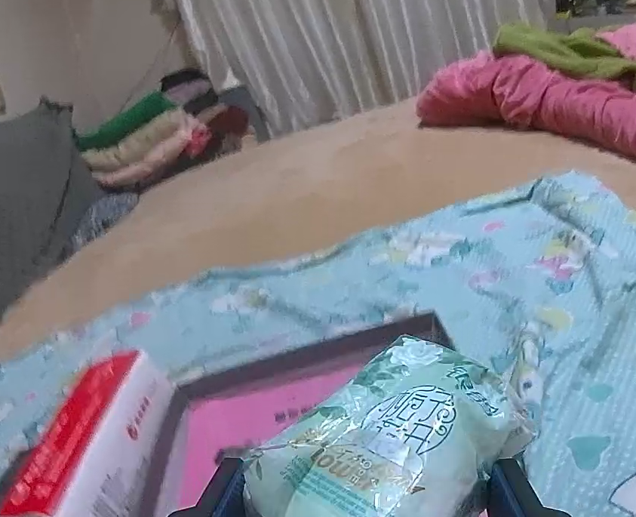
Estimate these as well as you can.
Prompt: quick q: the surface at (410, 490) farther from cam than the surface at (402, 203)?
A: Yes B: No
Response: B

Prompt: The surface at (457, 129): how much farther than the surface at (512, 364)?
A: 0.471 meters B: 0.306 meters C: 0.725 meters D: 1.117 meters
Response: C

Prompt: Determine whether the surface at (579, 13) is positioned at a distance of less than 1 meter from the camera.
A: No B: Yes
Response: A

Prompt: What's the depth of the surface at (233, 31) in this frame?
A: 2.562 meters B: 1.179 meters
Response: A

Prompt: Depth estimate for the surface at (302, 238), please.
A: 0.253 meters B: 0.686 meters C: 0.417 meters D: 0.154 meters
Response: B

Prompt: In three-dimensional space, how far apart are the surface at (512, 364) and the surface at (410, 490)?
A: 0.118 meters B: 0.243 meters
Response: B

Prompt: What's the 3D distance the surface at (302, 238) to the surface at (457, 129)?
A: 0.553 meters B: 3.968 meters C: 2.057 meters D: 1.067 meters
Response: A

